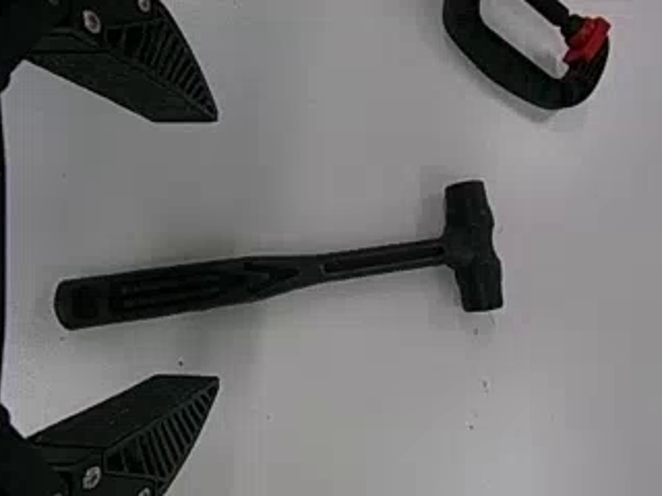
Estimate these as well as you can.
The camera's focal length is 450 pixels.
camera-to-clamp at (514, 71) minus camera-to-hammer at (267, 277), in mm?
52 mm
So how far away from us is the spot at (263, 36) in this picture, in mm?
236 mm
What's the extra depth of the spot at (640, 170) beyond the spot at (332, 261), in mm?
80 mm
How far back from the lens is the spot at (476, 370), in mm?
248 mm
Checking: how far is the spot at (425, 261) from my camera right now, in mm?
228 mm
